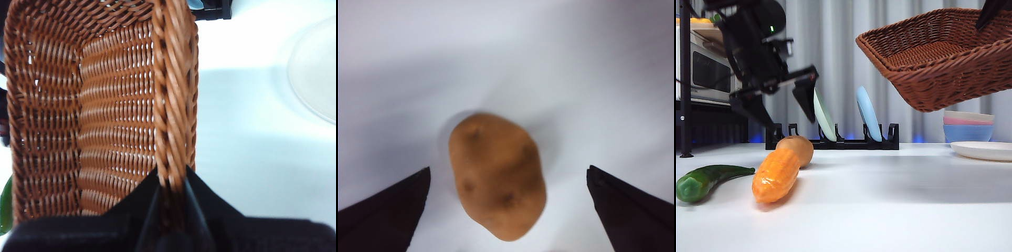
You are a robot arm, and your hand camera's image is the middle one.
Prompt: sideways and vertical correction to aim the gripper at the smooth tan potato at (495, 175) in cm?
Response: It needs 0.9 cm to the left and 1.5 cm down.

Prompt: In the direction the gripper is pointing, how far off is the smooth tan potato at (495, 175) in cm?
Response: Still 2.2 cm.

